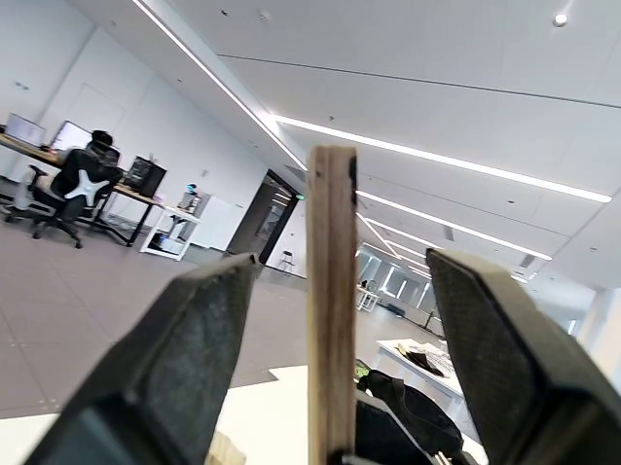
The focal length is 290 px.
Find the real distance, not the image one, between pixel (594,38) and pixel (350,158).
227.4 cm.

If I drew a straight line from pixel (220,380) to pixel (340,431), how long would it be?
3.5 cm.

So is pixel (350,158) further from the camera than 4.4 cm, would you say?
Yes.

pixel (236,321) or pixel (594,38) nearer to camera
Pixel (236,321).

closer one? pixel (553,427) / pixel (220,380)
Pixel (553,427).

